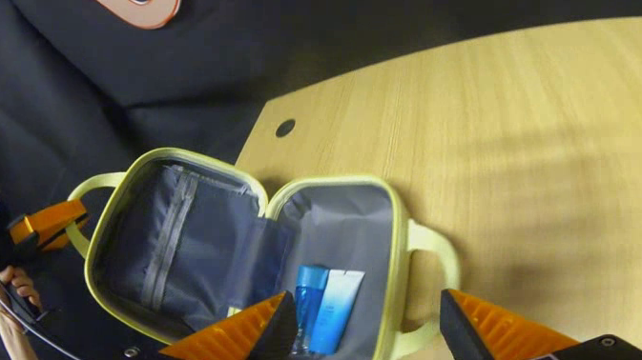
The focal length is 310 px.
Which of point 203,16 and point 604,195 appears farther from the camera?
point 203,16

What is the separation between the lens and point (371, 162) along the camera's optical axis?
1.571 ft

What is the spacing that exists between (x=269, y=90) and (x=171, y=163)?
1.159ft

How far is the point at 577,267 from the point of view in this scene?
0.725 feet

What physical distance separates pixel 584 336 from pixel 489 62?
0.482 m

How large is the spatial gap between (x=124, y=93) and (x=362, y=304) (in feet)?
2.906

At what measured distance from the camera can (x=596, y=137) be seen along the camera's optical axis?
0.261 meters

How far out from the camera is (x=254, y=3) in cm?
45.0

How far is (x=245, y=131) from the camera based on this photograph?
848 millimetres

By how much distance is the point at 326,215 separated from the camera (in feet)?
1.414

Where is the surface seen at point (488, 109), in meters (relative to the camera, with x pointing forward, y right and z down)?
(0.390, 0.244, -0.118)

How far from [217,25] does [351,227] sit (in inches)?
19.43

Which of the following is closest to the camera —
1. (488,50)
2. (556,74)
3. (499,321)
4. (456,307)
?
(499,321)

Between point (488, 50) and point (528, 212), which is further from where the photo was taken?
point (488, 50)

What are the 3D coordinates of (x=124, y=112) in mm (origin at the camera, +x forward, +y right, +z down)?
(755, -592, -214)

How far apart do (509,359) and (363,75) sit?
2.070 feet

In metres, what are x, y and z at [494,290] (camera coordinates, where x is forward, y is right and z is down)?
(0.271, 0.181, 0.138)

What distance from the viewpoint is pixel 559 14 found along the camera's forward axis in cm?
32.1

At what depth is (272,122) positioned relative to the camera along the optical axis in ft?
2.418

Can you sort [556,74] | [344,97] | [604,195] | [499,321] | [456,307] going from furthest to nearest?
[344,97], [556,74], [604,195], [456,307], [499,321]

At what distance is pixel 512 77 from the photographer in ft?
1.258

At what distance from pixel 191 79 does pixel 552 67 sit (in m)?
0.762

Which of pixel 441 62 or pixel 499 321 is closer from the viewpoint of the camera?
pixel 499 321
